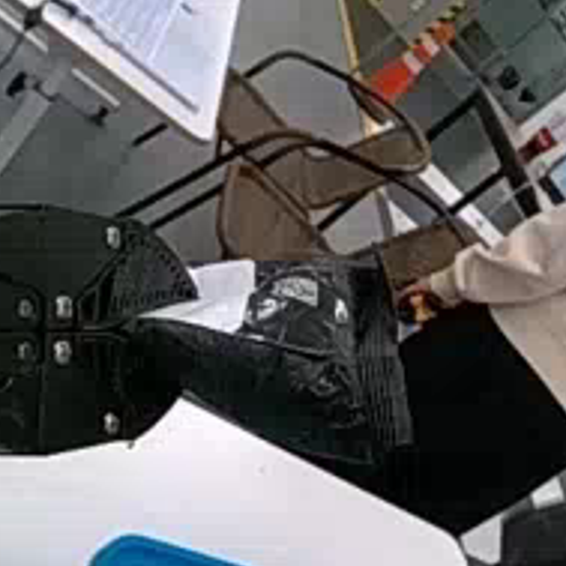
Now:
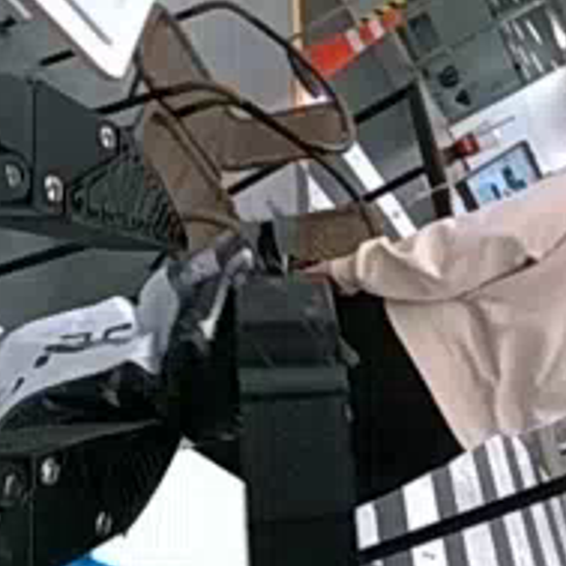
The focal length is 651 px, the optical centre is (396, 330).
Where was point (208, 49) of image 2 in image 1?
[278, 98]
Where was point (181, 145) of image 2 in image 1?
[269, 192]
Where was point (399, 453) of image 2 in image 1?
[527, 457]
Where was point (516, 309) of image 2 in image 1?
out of view
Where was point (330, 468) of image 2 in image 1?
moved
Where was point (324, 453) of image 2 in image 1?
moved
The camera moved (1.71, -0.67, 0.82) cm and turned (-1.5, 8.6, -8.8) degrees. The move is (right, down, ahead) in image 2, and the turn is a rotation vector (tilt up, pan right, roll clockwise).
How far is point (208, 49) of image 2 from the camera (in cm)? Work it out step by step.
Match in image 1: (278, 98)
Lens distortion: small
Without the rotation = (278, 98) rotated by (1.5, -8.6, 8.8) degrees = (213, 46)
Disparity in x = 213 - 208 = 5 px, too small to triangulate
Estimated depth ~ 335.5 cm
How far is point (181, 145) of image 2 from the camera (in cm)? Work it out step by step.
Match in image 1: (269, 192)
Lens distortion: small
Without the rotation = (269, 192) rotated by (1.5, -8.6, 8.8) degrees = (188, 142)
Disparity in x = 188 - 181 = 7 px, too small to triangulate
Estimated depth ~ 162.1 cm
